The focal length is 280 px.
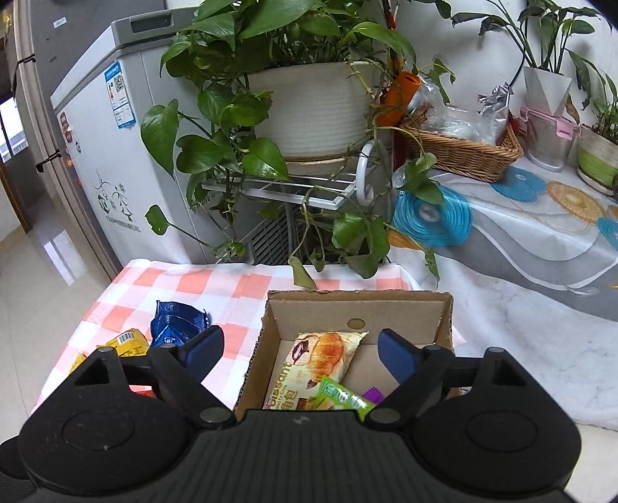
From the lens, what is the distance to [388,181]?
0.366 meters

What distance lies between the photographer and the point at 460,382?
0.077 meters

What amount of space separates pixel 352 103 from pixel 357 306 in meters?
0.243

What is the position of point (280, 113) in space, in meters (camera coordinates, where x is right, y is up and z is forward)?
(-0.023, 0.175, 0.301)

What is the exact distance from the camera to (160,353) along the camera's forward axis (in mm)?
86

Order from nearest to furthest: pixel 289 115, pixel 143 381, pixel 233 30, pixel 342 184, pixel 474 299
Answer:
1. pixel 143 381
2. pixel 233 30
3. pixel 289 115
4. pixel 342 184
5. pixel 474 299

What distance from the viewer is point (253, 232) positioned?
0.653m

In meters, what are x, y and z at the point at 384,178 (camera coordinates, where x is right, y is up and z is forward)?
(0.113, 0.116, 0.363)

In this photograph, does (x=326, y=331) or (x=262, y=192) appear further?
(x=262, y=192)

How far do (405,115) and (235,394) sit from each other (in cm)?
44.1

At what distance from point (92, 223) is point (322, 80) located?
0.872 meters

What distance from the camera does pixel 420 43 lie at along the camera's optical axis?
439 millimetres

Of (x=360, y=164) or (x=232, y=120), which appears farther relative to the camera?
(x=360, y=164)

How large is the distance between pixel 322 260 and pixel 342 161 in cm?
13.3

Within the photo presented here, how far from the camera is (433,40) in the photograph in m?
0.421

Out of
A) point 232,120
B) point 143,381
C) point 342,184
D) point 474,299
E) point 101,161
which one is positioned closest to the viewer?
point 143,381

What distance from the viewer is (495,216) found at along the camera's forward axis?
0.289 metres

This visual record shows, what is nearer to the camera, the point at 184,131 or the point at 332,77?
the point at 332,77

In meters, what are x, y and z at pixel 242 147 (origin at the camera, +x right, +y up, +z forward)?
(-0.068, 0.138, 0.315)

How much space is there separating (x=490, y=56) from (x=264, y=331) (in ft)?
2.178

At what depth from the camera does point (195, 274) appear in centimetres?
49.0

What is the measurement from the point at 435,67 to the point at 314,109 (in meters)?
0.298

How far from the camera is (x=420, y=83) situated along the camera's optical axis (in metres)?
0.315
